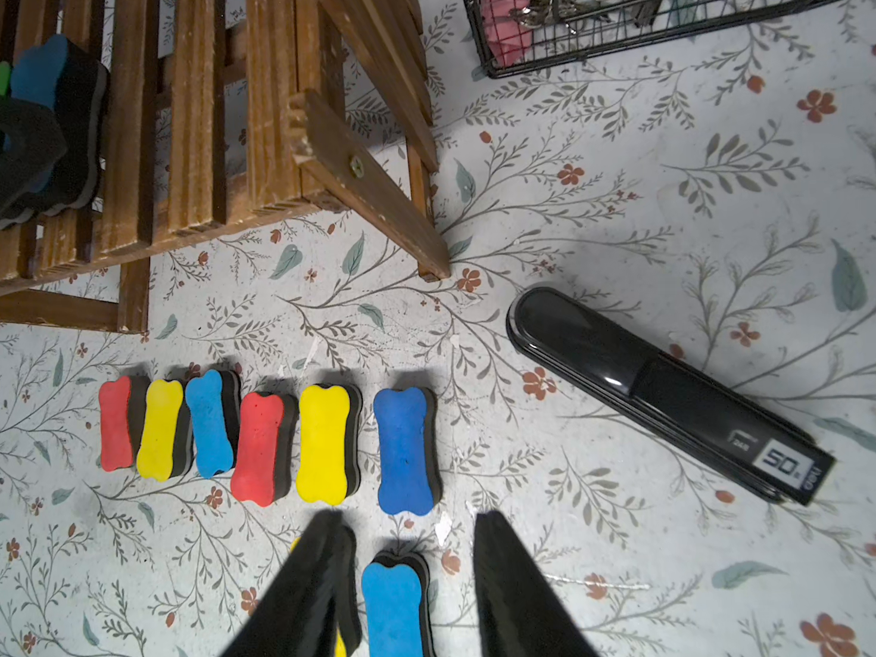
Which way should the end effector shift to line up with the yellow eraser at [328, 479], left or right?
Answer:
Left
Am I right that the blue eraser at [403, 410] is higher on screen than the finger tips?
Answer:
Yes
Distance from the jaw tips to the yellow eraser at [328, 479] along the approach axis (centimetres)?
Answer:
Around 12.4 centimetres
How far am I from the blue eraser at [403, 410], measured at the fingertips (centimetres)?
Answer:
Around 15.7 centimetres
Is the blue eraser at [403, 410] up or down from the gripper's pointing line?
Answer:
Down
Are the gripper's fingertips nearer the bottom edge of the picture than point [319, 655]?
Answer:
No
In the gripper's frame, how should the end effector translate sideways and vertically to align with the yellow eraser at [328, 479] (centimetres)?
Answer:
Left: 5.6 centimetres, down: 12.6 centimetres
